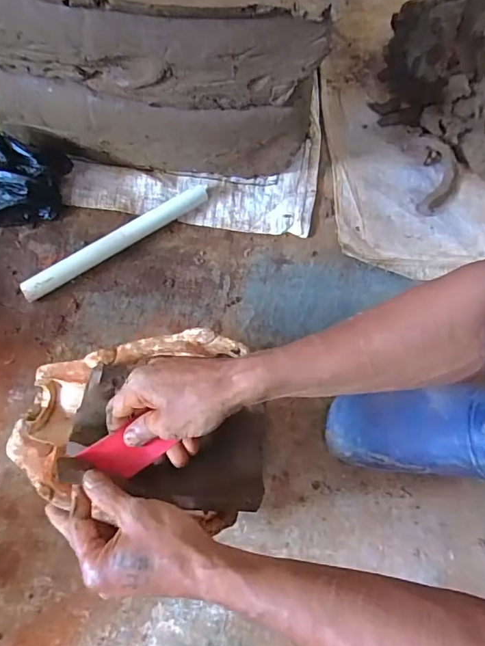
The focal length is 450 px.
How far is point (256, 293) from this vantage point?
58.0 centimetres

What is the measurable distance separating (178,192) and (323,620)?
0.511 metres

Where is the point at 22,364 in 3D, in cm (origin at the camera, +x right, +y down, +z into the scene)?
(-25.8, 4.6, 51.5)

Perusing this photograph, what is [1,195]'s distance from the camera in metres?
0.547

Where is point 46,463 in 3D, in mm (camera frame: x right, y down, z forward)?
(-189, 133, 427)

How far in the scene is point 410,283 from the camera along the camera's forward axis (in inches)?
23.74

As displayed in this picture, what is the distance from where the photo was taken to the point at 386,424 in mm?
480

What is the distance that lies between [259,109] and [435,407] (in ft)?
1.223

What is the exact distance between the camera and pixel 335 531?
0.488m

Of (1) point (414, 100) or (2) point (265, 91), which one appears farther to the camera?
(1) point (414, 100)

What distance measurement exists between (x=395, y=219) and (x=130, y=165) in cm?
37.5

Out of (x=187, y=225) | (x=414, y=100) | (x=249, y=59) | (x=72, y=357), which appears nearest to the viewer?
(x=249, y=59)

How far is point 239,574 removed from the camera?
32.9 cm

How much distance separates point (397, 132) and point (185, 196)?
33.6 centimetres

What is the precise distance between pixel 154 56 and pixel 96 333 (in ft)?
1.012

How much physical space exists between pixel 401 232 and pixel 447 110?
0.177m

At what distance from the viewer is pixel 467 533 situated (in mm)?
503

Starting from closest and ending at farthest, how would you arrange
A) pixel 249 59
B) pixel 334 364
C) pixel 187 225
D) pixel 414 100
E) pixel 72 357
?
pixel 334 364
pixel 249 59
pixel 72 357
pixel 187 225
pixel 414 100

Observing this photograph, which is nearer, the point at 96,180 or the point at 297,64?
the point at 297,64

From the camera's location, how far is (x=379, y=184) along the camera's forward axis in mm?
651

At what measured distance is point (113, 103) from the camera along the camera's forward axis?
1.659 ft

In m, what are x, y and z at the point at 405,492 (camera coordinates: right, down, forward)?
(0.174, 0.182, 0.510)
